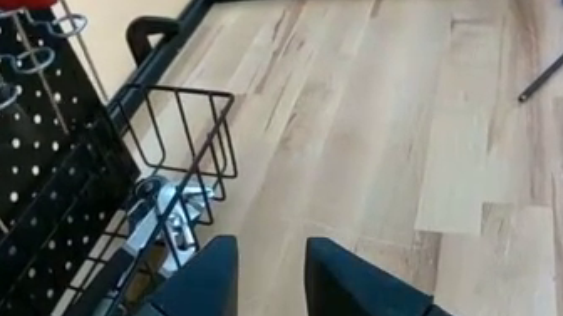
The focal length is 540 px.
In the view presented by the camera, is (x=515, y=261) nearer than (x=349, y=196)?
Yes

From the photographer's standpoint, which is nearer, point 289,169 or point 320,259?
point 320,259

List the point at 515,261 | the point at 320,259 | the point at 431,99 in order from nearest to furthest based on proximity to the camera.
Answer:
the point at 320,259, the point at 515,261, the point at 431,99

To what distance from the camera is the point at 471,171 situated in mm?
435

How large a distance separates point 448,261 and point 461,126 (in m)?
0.142

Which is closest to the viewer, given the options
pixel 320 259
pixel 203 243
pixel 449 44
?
pixel 320 259

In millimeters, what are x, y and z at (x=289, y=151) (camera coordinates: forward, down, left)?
(501, -6, -5)

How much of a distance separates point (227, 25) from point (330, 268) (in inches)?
26.04

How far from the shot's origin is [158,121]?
22.91 inches

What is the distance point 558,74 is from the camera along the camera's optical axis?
498 mm

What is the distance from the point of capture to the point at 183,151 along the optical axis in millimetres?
533

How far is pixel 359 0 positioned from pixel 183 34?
0.226 m

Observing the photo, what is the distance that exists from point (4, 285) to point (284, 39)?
0.427 metres

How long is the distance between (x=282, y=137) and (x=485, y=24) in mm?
246

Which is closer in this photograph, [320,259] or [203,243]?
[320,259]

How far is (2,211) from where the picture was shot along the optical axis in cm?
34.4

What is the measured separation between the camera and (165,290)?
7.8 centimetres

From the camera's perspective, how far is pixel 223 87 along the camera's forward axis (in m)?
0.604

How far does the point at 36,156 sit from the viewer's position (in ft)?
1.210

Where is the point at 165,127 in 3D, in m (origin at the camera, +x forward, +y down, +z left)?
(0.571, -0.032, 0.125)

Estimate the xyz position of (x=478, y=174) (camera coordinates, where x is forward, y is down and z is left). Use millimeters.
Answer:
(431, 13, -148)

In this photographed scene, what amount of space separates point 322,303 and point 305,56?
1.780 feet

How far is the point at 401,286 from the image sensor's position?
83 millimetres
